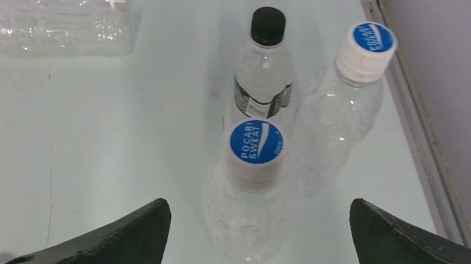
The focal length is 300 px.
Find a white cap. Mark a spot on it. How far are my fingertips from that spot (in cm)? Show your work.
Where the fingertips would meet: at (258, 204), depth ≈ 14.9 cm
White cap: at (368, 48), depth ≈ 17.2 cm
Forward = object depth − fingertip depth = 17.2 − 14.9 = 2.3 cm
Right of the fingertips ≈ 6.3 cm
Down from the fingertips ≈ -8.7 cm
Straight-line distance = √(forward² + right² + down²) = √(2.3² + 6.3² + (-8.7)²) = 11.0 cm
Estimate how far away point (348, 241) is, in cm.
33.9
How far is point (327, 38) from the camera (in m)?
0.476
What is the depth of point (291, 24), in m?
0.483
